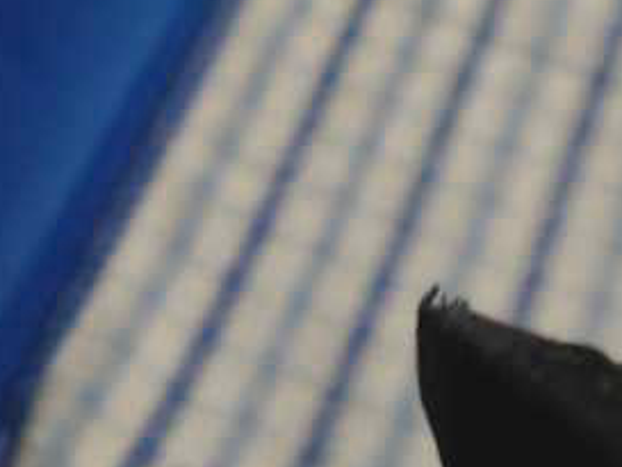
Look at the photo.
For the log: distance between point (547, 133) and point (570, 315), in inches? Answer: 1.7 inches
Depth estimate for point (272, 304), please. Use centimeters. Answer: 28.4 centimeters
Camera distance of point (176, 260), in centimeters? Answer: 28.8 centimeters
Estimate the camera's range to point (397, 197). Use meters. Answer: 0.300 meters
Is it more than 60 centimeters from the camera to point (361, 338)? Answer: no
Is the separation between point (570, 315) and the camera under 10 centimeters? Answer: no
